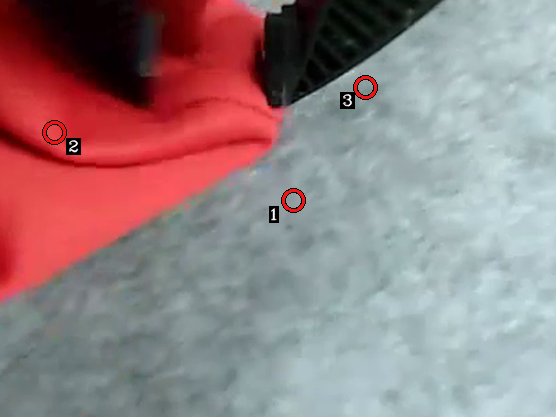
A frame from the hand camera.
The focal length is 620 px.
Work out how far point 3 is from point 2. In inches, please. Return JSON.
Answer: {"answer_in": 2.6}
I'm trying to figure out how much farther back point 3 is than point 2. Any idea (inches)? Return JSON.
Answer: {"answer_in": 0.9}
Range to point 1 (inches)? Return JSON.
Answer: {"answer_in": 4.9}
